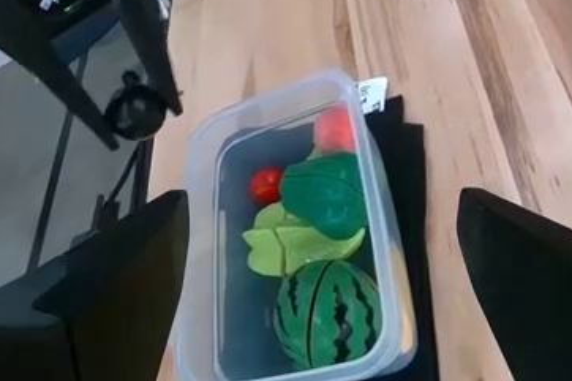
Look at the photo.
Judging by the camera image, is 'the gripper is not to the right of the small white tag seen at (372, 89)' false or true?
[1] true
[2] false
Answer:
1
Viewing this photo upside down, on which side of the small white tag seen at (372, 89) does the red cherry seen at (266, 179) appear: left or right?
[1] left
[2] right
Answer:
2
